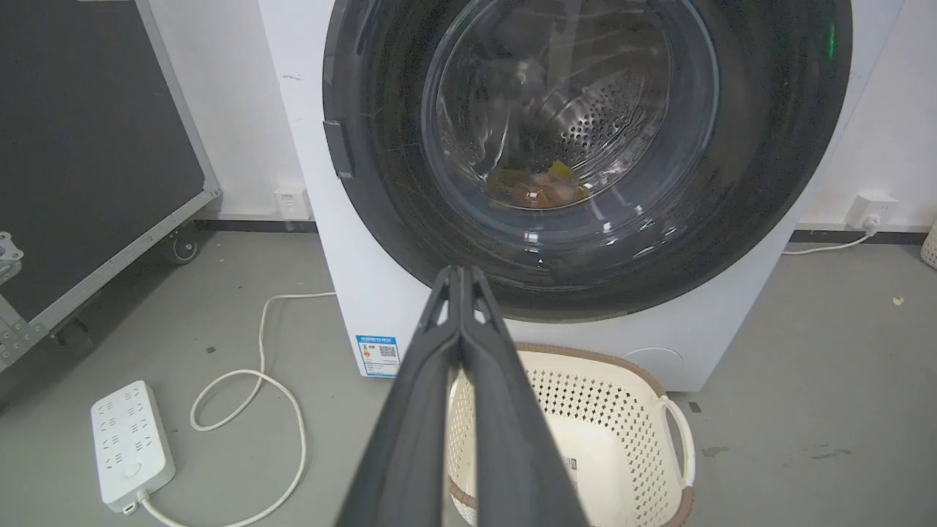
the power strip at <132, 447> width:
11.5 cm
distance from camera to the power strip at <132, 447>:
57.0 cm
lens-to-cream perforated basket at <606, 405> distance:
57.6 cm
